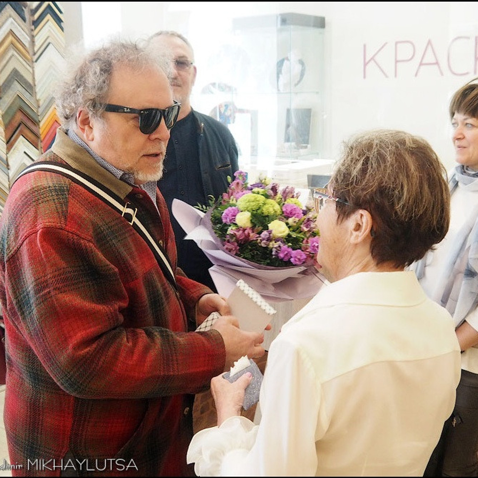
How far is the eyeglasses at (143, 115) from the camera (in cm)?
118.5
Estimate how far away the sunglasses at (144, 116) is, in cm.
118.5
